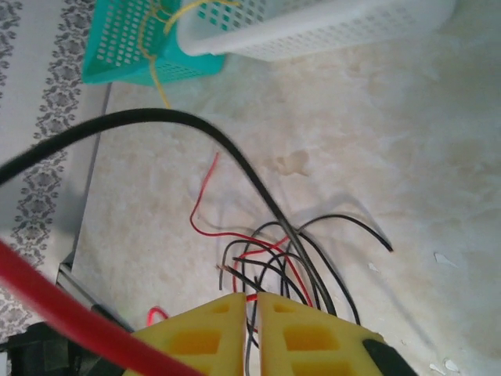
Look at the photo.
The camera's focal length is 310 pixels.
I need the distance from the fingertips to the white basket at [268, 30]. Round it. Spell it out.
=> Twenty-one centimetres
